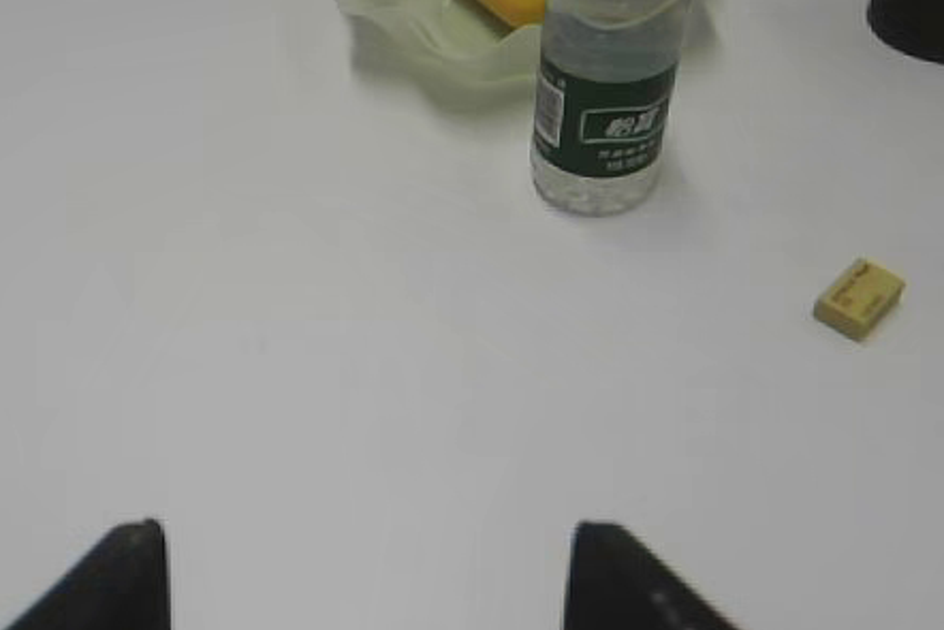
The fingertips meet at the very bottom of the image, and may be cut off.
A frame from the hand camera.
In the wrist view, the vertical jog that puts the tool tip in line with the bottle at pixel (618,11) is 4.0 cm up.
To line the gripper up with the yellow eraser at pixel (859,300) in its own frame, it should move 20.6 cm to the right and 7.1 cm down.
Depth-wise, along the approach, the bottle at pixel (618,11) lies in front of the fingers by 33.0 cm.
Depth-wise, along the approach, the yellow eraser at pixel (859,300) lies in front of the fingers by 30.5 cm.
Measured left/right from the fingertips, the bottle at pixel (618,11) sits 10.4 cm to the right.
